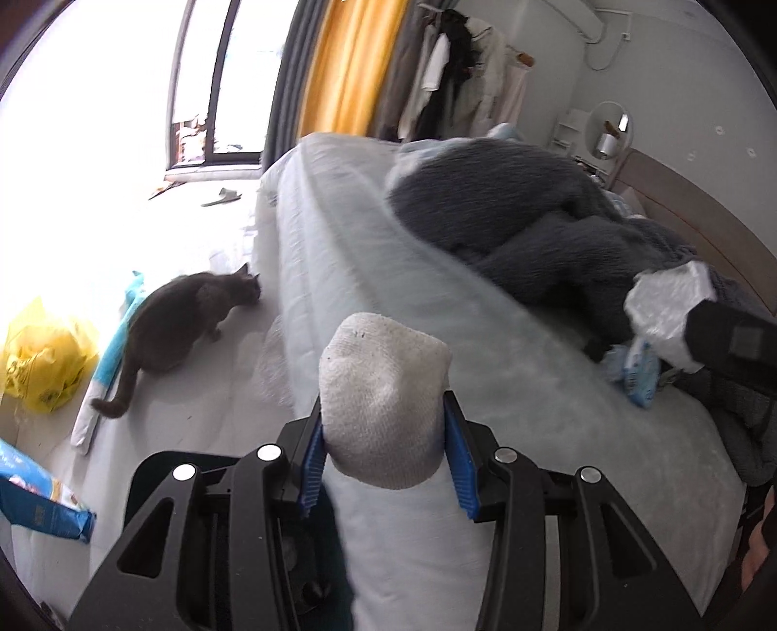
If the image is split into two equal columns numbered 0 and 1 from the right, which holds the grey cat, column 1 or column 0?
Column 1
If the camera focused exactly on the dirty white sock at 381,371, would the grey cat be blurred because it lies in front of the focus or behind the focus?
Behind the focus
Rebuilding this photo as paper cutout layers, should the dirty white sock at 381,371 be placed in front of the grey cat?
Yes
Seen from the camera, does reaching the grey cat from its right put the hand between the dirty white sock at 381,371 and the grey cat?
Yes
